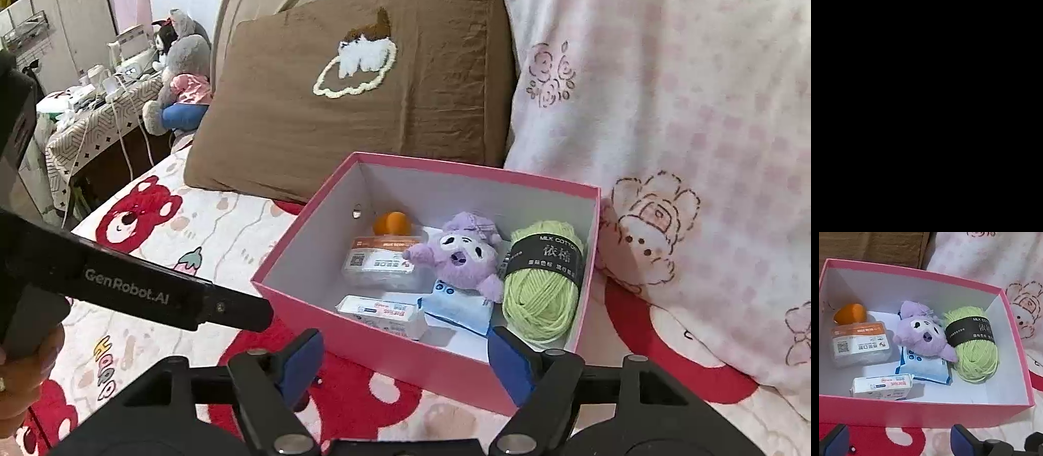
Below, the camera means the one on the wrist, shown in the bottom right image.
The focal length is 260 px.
Prompt: Guess how far the purple plush @ (923, 334) is from the lens.
(A) 239 mm
(B) 868 mm
(C) 565 mm
(D) 368 mm
Response: (D)

Prompt: Guess how far the pink box @ (914, 410) is from the lens.
(A) 152 mm
(B) 276 mm
(C) 84 mm
Response: (B)

Prompt: Guess how far pixel (922, 355) is from the lens.
(A) 245 mm
(B) 387 mm
(C) 965 mm
(D) 611 mm
Response: (B)

Prompt: Guess how far pixel (895, 283) is from the lens.
(A) 2997 mm
(B) 761 mm
(C) 1511 mm
(D) 384 mm
Response: (D)

Prompt: Guess how far pixel (961, 264) is from the lens.
(A) 404 mm
(B) 841 mm
Response: (A)

Prompt: Guess how far pixel (875, 268) is from the lens.
(A) 351 mm
(B) 563 mm
Response: (A)

Prompt: How far is pixel (923, 274) from where the picture was taken?
(A) 130 mm
(B) 631 mm
(C) 373 mm
(D) 220 mm
Response: (C)

